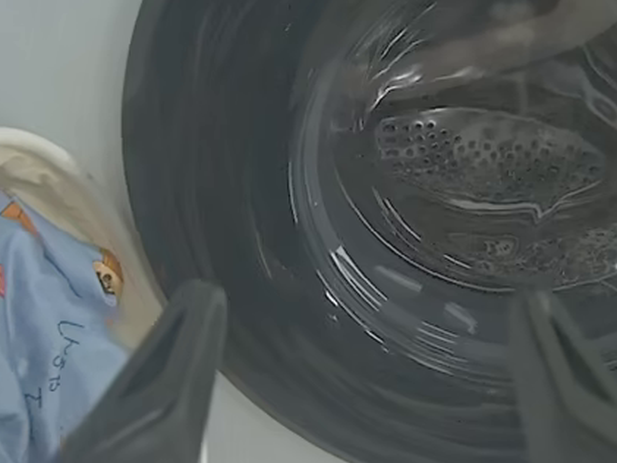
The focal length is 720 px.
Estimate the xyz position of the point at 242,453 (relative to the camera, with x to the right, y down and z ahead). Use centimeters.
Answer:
(-5.8, 19.6, 65.2)

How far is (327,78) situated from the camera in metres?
0.452

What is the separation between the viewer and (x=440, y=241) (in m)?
0.523

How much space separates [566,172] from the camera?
0.475m

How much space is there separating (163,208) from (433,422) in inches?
9.82

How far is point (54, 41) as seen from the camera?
1.556 ft

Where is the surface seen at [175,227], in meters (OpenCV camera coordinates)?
(-0.086, -0.002, 0.481)

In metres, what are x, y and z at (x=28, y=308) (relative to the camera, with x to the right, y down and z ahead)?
(-0.168, 0.047, 0.457)

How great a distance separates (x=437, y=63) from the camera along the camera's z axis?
452mm

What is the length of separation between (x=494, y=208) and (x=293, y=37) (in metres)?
0.188

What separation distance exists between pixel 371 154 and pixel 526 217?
0.119 meters

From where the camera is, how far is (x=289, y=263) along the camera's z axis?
49.8 centimetres

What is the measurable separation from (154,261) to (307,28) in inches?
7.43

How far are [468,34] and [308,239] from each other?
17.3cm

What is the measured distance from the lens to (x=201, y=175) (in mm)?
460

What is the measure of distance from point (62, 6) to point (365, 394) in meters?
0.331

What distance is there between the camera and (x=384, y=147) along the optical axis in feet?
1.608

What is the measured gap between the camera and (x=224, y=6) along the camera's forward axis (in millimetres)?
401
